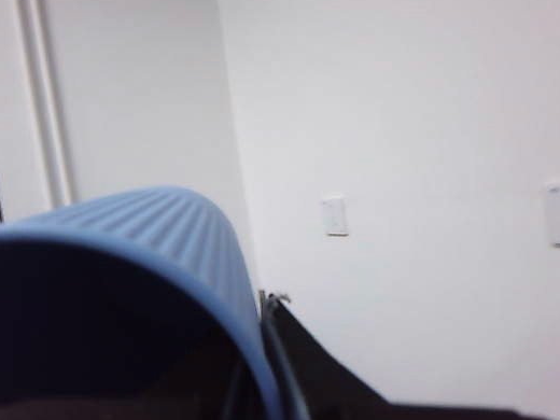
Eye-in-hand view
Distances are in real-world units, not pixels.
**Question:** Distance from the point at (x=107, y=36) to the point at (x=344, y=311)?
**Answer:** 88.9 cm.

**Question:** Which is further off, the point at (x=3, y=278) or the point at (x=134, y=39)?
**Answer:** The point at (x=134, y=39).

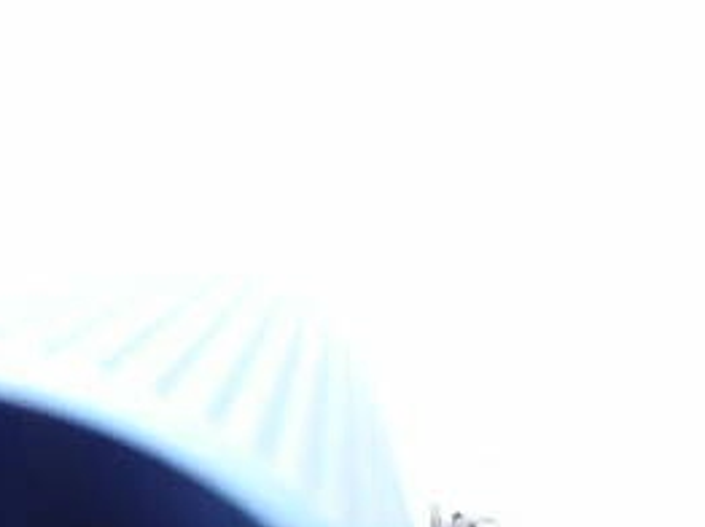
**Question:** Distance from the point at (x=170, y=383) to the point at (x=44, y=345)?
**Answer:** 1.1 cm.

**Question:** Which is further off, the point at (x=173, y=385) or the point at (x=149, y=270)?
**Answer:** The point at (x=149, y=270).

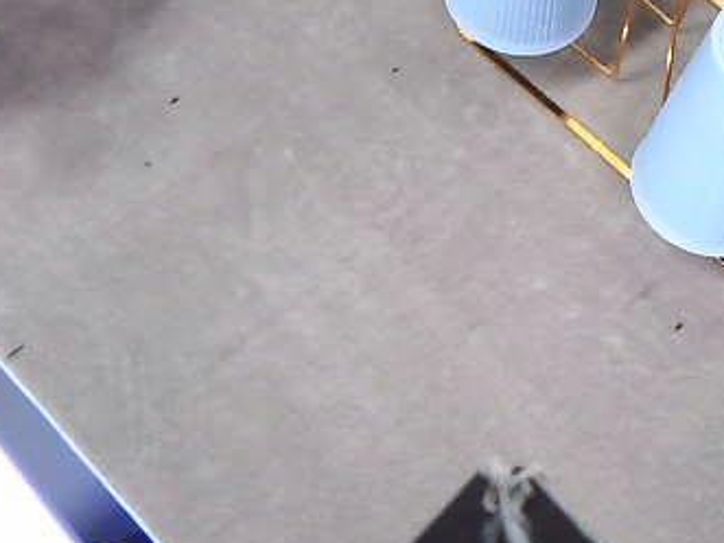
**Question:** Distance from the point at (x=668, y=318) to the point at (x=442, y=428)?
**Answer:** 12.9 cm.

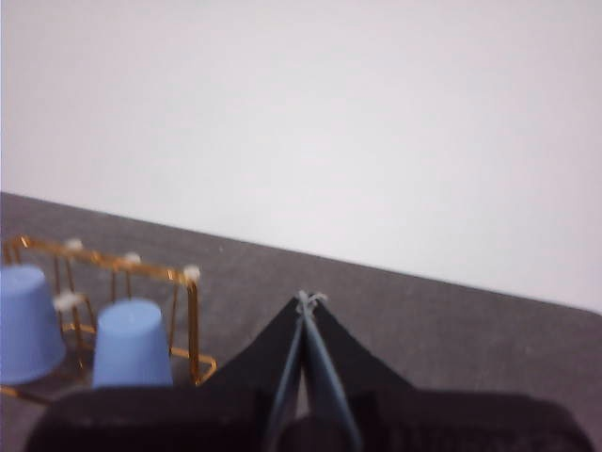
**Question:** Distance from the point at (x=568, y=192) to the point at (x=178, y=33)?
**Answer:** 74.1 cm.

